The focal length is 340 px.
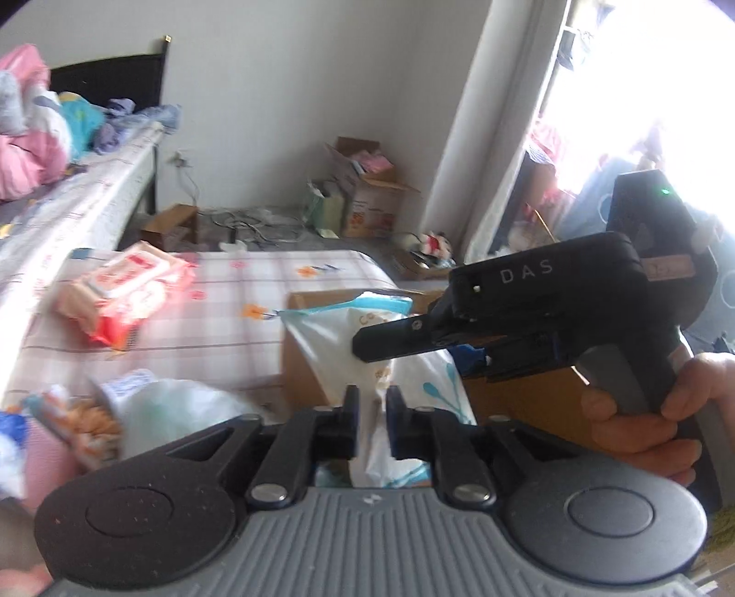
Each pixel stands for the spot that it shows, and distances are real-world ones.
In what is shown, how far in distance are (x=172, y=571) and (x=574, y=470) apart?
80 millimetres

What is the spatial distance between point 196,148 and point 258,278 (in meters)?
1.467

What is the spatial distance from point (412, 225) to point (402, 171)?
1.068 feet

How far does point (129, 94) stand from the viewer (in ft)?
3.547

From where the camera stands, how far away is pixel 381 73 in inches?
63.27

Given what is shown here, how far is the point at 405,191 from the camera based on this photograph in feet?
5.766

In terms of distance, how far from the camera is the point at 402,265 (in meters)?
1.618

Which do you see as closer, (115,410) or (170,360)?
(115,410)

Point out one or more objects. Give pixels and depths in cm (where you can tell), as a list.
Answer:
- cup (125, 386): 24.6 cm
- checked tablecloth (221, 322): 43.3 cm
- box (299, 367)

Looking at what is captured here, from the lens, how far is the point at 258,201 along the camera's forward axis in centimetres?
183.7

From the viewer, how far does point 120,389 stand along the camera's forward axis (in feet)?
0.780

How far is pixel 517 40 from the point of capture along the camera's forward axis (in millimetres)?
1159

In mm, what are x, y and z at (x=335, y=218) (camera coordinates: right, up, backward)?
(-200, 506, -1756)

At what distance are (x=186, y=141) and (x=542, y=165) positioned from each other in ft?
6.484

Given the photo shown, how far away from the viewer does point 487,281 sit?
109 millimetres

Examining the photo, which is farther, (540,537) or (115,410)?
(115,410)

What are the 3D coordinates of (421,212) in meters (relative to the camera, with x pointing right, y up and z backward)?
(0.244, 0.516, -1.673)

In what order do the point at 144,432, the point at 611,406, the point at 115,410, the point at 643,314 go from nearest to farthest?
the point at 643,314, the point at 611,406, the point at 144,432, the point at 115,410
